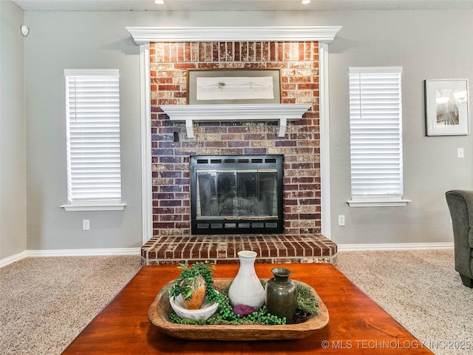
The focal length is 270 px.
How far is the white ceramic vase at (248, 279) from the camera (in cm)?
92.0
